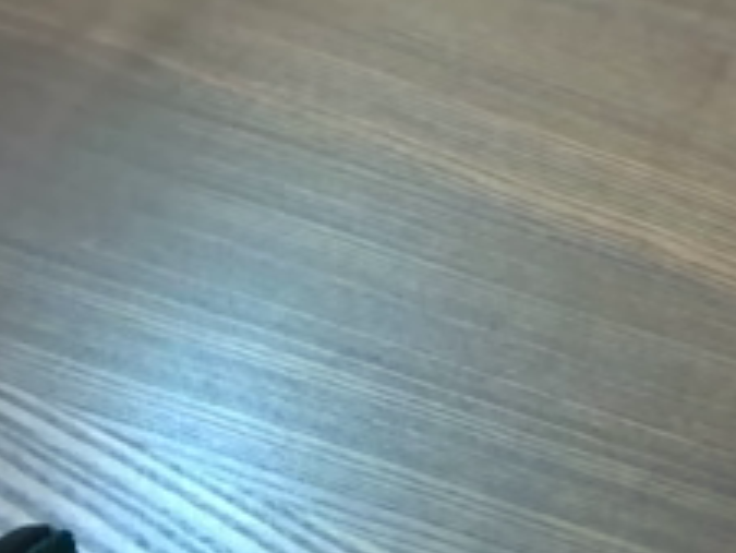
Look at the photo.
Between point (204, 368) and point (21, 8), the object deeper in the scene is point (21, 8).
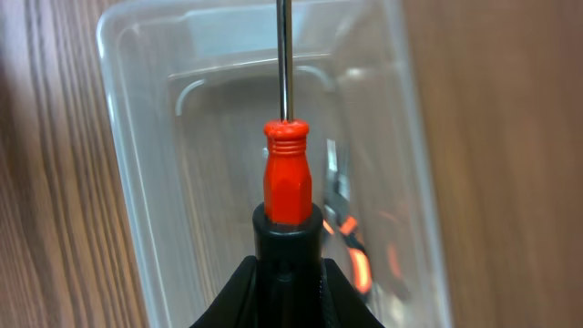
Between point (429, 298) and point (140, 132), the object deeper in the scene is point (429, 298).
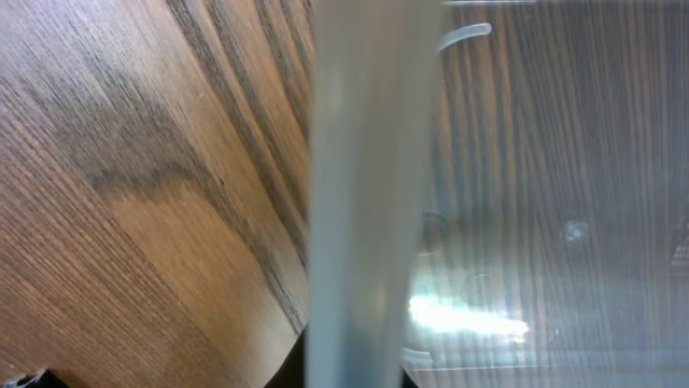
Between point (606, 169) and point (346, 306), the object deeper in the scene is point (346, 306).
